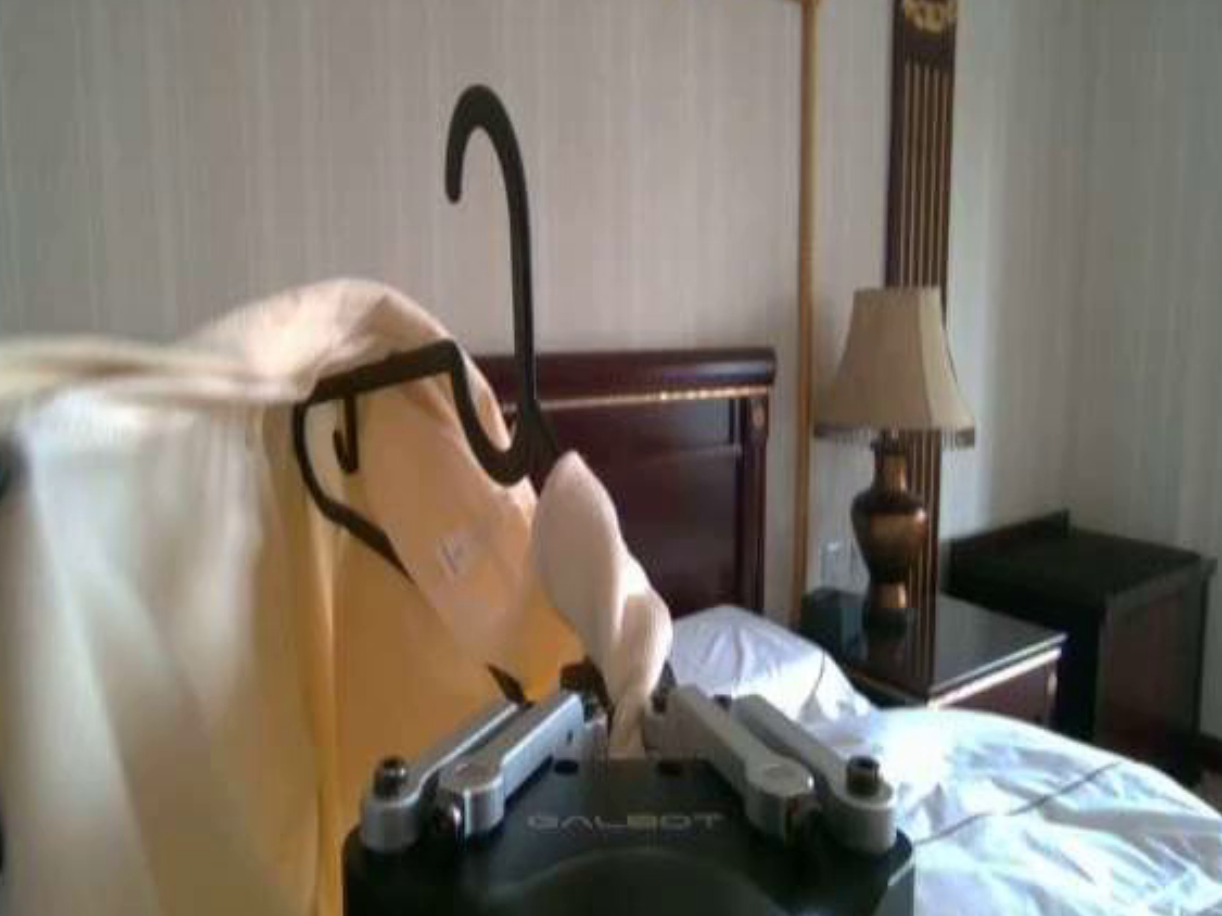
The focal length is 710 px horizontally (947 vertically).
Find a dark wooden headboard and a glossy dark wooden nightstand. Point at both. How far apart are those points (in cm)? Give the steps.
Dark wooden headboard: at (671, 424), depth ≈ 187.1 cm
Glossy dark wooden nightstand: at (988, 660), depth ≈ 182.3 cm
Difference across the image ≈ 93.8 cm
Depth difference = 187.1 - 182.3 = 4.8 cm
Distance = √(difference across the image² + depth difference²) = √(93.8² + 4.8²) = 93.9 cm
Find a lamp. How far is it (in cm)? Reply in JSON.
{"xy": [893, 389], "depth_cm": 190.4}
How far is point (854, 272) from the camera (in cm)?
224.9
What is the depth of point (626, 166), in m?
1.818
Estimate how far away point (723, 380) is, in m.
1.931
